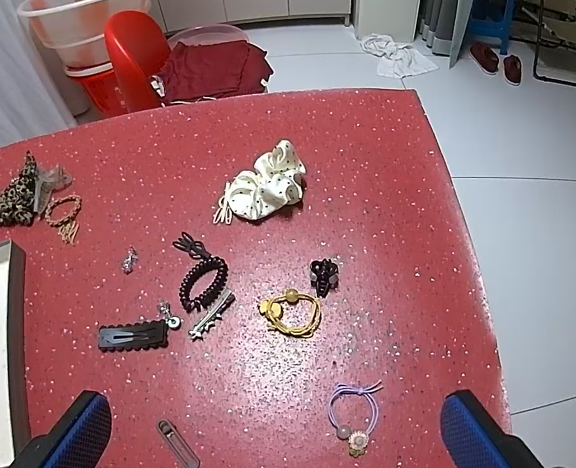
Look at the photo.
which nearer the spot at (x=108, y=11) or the spot at (x=402, y=405):
The spot at (x=402, y=405)
which nearer the spot at (x=169, y=96) or the spot at (x=406, y=75):
The spot at (x=169, y=96)
which nearer the spot at (x=33, y=334) or the spot at (x=18, y=110):
The spot at (x=33, y=334)
the spot at (x=33, y=334) to the spot at (x=108, y=11) dist:
0.974 m
3D dist the spot at (x=169, y=96) to the spot at (x=406, y=75):
0.997 m
line length the spot at (x=166, y=207) to the spot at (x=402, y=405):
0.351 m
sensor-to-spot at (x=166, y=207) distance:
0.469 m
